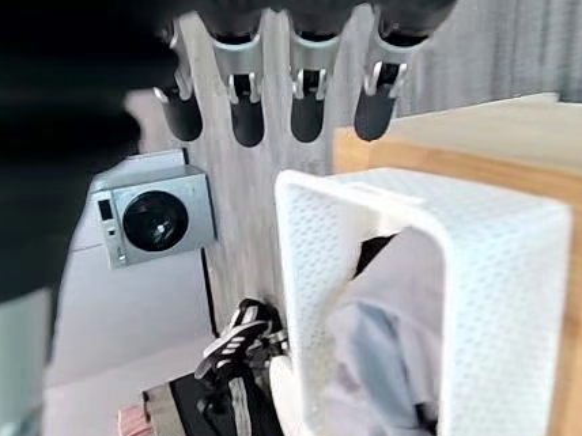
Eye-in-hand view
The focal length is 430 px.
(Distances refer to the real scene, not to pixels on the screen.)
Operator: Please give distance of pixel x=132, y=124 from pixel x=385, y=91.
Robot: 126 mm
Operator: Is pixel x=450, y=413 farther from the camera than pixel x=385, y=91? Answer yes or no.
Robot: Yes
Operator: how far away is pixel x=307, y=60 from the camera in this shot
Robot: 153 mm
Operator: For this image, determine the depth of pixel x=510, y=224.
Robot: 296 mm
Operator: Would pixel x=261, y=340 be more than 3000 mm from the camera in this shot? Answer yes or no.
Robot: No
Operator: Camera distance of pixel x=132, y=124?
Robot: 64 mm
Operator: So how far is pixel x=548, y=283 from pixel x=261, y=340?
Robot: 1371 mm
